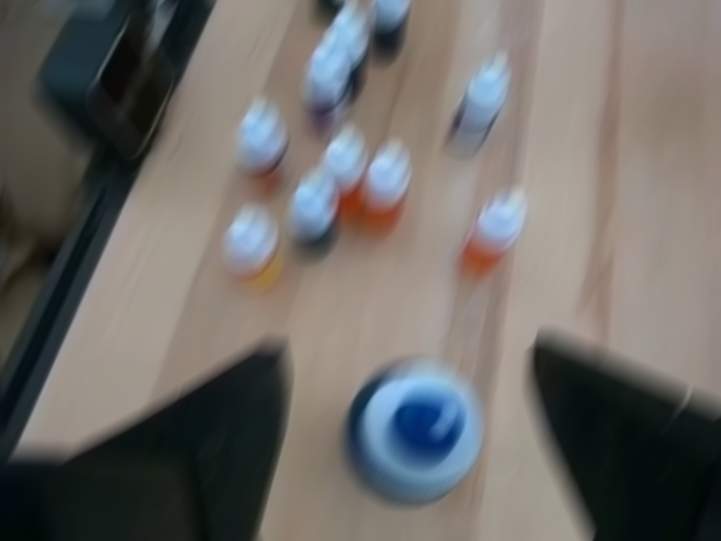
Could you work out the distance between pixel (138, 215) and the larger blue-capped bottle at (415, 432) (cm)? My estimate is 18.2 cm.
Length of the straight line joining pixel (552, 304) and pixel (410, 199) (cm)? The distance is about 8.2 cm.
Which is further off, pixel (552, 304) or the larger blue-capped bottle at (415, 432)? Pixel (552, 304) is farther.
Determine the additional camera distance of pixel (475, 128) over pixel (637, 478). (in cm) Pixel (475, 128) is farther by 16.4 cm.
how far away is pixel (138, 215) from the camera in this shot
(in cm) I'd say 23.1 cm.
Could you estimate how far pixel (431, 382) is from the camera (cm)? Looks like 11.3 cm.
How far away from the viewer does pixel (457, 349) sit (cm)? I'd say 21.4 cm.
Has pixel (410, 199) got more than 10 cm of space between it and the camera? Yes
